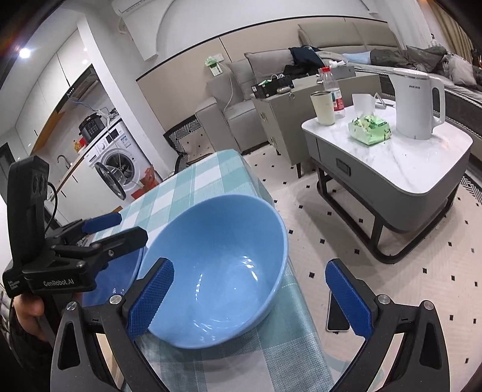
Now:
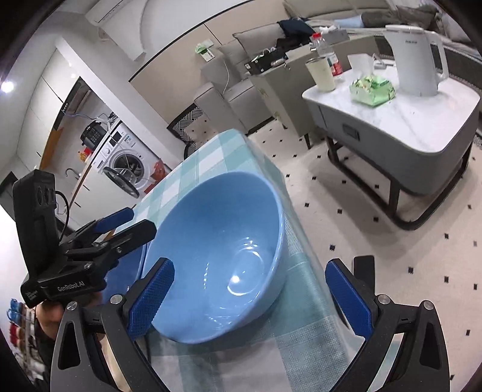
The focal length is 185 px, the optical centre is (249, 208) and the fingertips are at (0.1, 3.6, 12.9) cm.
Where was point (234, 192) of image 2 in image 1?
[237, 213]
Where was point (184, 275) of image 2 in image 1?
[178, 282]
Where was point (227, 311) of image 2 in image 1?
[219, 323]
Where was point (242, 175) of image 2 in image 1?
[247, 198]
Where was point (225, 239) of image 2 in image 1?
[220, 255]
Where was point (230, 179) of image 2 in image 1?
[234, 200]
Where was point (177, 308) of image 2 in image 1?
[171, 313]
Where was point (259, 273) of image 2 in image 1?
[253, 290]
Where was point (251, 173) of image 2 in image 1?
[255, 197]
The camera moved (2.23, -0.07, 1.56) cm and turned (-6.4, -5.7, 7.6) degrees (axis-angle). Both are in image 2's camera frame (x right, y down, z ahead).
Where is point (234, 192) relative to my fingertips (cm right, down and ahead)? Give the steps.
Same point in image 1: (237, 213)
Lens distortion: small
Without the rotation = (237, 213) rotated by (6.4, 5.7, -7.6) degrees = (255, 193)
Shift in x = 255 - 234 = 21 px
Pixels from centre = 255 - 249 = 6 px
Depth = (focal length · move right - pixels from centre · move ahead) / shift = (185 · 2.23 - 6 · 1.56) / 21 = (412.55 - 9.36) / 21 = 403.19 / 21 = 19.2 cm
Right of the camera = (x - centre x) · depth / focal length = (234 - 249) · 19.2 / 185 = -1.6 cm
Down from the camera = (y - centre y) · depth / focal length = (192 - 208) · 19.2 / 185 = -1.7 cm
Offset = (right, down, depth) - fingertips = (-1.6, -1.7, 19.2) - (0.1, 3.6, 12.9) = (-1.7, -5.3, 6.3) cm
Is that point where the fingertips would close? no
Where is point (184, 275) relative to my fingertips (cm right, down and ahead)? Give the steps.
Same point in image 1: (178, 282)
Lens distortion: significant, but it mostly cancels in the depth
Without the rotation = (178, 282) rotated by (6.4, 5.7, -7.6) degrees = (209, 264)
Shift in x = 209 - 184 = 25 px
Pixels from centre = 209 - 249 = -40 px
Depth = (focal length · move right - pixels from centre · move ahead) / shift = (185 · 2.23 - (-40) · 1.56) / 25 = (412.55 - (-62.4)) / 25 = 474.95 / 25 = 19.0 cm
Right of the camera ≈ -7.4 cm
Down from the camera ≈ 7.6 cm
Offset = (right, down, depth) - fingertips = (-7.4, 7.6, 19.0) - (0.1, 3.6, 12.9) = (-7.5, 4.0, 6.1) cm
Is that point where the fingertips would close? no
